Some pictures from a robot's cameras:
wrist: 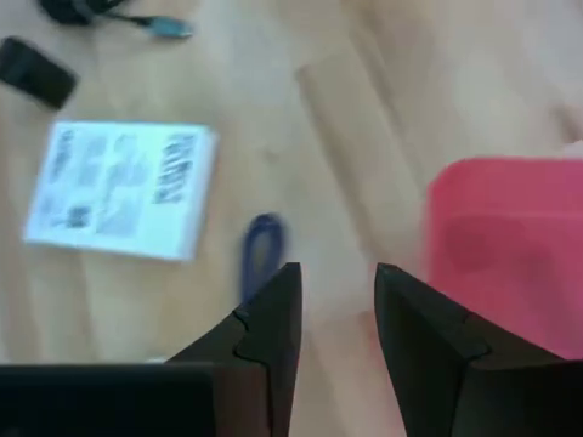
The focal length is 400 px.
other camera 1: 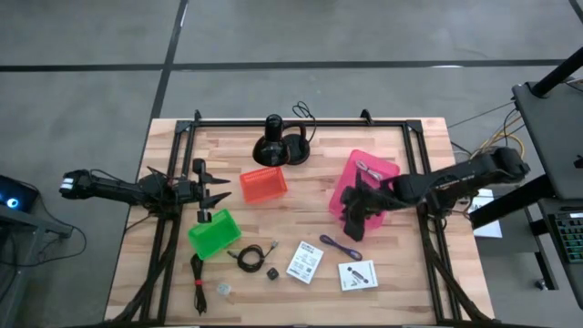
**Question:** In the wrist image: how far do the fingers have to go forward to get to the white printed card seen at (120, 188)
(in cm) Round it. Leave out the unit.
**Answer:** 14

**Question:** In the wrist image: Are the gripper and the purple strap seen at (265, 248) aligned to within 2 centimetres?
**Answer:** no

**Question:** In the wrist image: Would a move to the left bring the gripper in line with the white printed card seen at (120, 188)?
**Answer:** yes

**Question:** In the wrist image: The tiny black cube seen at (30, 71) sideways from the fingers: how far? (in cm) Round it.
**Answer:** 20 to the left

